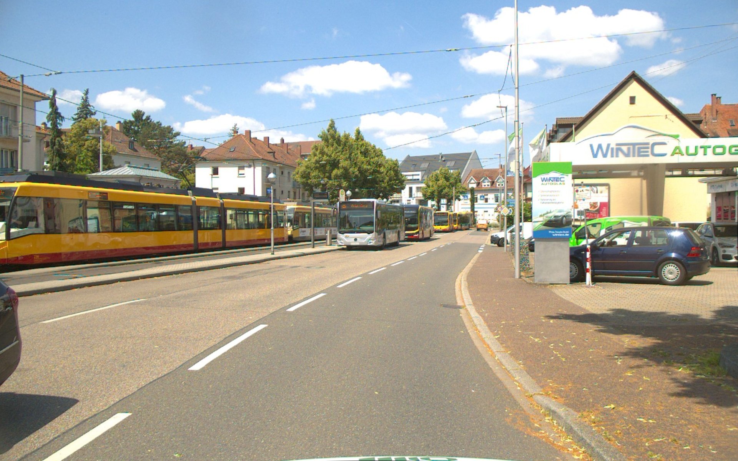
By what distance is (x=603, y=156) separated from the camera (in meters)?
22.4

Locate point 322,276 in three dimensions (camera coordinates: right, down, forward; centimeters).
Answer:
(-159, 143, 1878)

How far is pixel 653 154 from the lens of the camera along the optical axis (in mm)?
22093

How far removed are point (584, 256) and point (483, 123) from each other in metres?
16.6

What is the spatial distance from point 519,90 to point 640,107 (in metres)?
36.5

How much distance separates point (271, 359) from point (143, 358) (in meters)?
1.52

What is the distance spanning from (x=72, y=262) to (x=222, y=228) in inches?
522

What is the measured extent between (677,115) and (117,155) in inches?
2510

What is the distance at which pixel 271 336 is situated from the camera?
867cm

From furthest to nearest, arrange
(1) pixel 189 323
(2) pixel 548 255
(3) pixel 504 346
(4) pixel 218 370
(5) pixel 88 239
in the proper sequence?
(5) pixel 88 239 → (2) pixel 548 255 → (1) pixel 189 323 → (3) pixel 504 346 → (4) pixel 218 370

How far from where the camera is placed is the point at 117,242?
26.1m

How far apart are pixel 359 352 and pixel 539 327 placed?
3.19m

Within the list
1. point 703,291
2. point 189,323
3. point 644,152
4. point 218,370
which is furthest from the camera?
point 644,152

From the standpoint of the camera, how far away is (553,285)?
1585 cm

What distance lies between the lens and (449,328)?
31.8ft

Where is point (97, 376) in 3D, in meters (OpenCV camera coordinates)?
(-2.90, 1.49, 6.48)

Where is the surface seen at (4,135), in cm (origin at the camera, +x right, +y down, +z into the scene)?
(-2519, -593, 4222)

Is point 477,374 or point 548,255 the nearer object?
point 477,374

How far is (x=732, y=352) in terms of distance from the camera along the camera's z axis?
6380 millimetres

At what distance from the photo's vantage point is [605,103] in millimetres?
49845

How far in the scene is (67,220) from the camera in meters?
26.2

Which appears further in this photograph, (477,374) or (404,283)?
(404,283)

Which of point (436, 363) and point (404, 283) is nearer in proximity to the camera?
point (436, 363)
